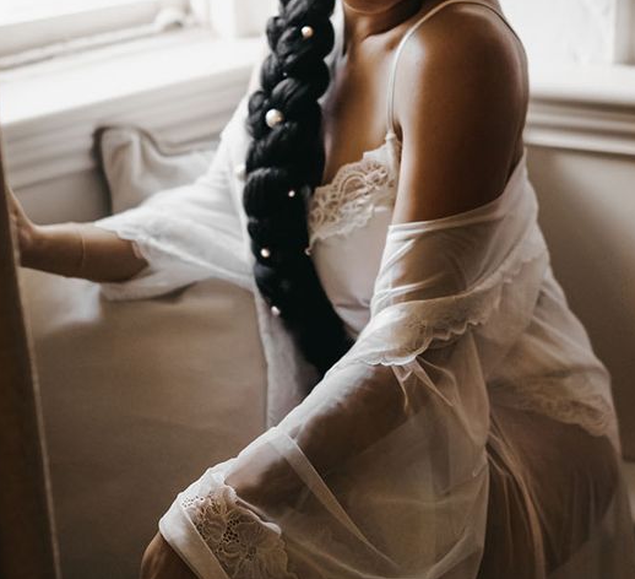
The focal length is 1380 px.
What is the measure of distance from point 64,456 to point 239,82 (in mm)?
707

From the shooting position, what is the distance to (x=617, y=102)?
1881 millimetres

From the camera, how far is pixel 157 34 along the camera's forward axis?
2309 mm

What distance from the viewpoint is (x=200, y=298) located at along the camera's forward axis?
1797mm

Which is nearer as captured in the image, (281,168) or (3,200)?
(3,200)

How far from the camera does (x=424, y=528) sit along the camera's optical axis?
4.69 ft

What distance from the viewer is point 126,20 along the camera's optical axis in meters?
2.29

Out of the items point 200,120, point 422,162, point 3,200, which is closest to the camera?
point 3,200

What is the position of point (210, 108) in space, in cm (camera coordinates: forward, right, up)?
(211, -16, 27)

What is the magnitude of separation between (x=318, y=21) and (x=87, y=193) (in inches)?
19.4

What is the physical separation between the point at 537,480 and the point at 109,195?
0.78 m

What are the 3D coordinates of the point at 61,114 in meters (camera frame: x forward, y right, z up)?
(1.89, -0.35, 0.24)

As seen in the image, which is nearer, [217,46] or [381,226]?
[381,226]

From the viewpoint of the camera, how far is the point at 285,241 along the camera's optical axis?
165cm

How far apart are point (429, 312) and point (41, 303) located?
0.57 metres

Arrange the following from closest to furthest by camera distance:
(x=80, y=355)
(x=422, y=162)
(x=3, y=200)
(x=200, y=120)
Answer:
(x=3, y=200) < (x=422, y=162) < (x=80, y=355) < (x=200, y=120)

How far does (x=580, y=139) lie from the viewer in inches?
77.1

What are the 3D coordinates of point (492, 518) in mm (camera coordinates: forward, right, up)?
(1517, 193, -252)

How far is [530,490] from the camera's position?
1573 mm

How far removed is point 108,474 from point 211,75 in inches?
26.6

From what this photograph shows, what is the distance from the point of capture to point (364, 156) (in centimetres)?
158

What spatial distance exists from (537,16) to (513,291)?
0.57 meters
